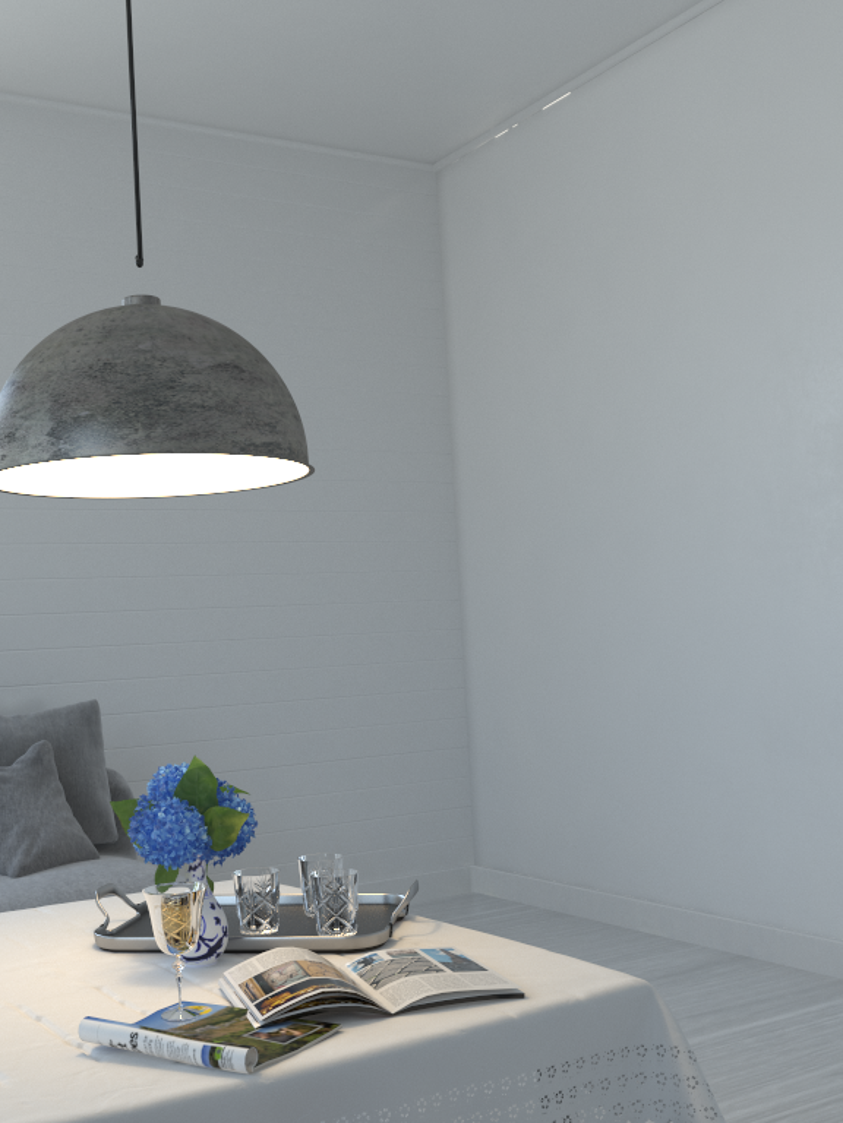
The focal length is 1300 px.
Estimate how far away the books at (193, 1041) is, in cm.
185.9
